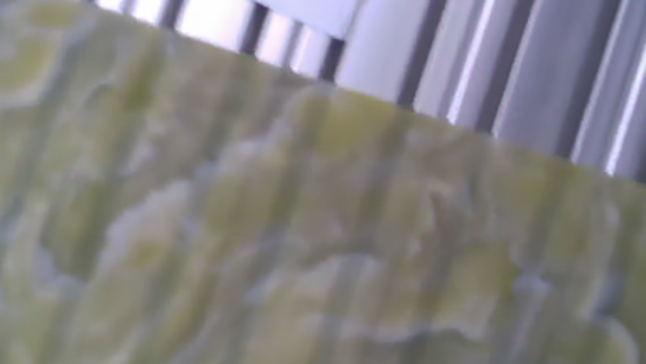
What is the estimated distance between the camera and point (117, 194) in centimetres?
37.1

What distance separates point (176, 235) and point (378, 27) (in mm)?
138

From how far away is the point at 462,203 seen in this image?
0.356m

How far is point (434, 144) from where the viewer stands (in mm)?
360

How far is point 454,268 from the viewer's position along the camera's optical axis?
13.94 inches

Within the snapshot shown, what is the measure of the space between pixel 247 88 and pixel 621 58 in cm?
18.0

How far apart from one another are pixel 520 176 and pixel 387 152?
0.064m

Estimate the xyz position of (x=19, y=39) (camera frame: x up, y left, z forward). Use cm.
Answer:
(6.7, 14.2, 38.1)

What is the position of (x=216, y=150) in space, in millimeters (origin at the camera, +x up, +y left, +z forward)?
(15, 50, 368)

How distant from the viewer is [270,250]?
0.363m

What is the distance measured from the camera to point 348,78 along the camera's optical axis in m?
0.367

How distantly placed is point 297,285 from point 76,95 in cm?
13.8

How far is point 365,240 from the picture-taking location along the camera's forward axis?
1.178 ft

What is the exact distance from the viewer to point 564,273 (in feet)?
1.146

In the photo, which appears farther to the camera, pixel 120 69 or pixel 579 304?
pixel 120 69

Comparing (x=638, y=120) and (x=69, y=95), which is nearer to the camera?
(x=638, y=120)

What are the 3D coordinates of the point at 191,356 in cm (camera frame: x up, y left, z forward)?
(-8.1, 6.1, 36.2)

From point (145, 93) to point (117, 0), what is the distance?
47 mm

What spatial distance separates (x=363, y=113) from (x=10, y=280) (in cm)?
18.1

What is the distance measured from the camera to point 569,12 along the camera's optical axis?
14.15 inches
